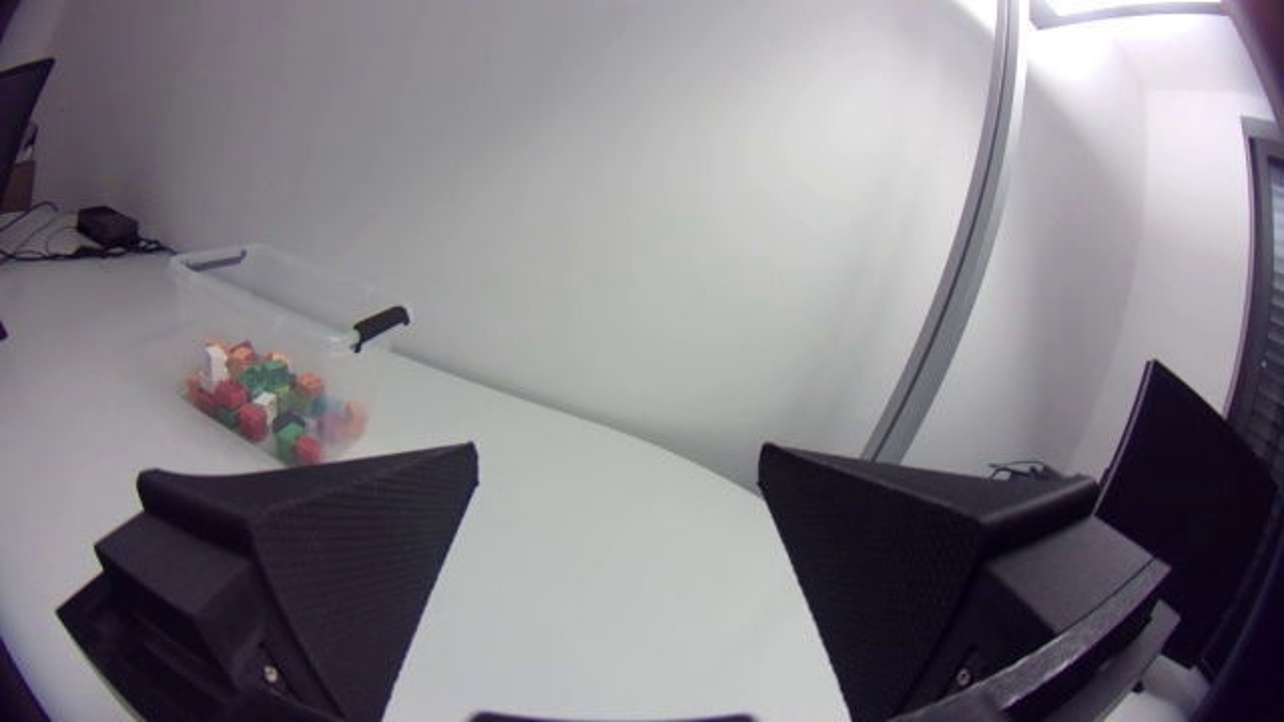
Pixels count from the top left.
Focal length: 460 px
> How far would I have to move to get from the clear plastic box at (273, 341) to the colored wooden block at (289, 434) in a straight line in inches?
4.1in
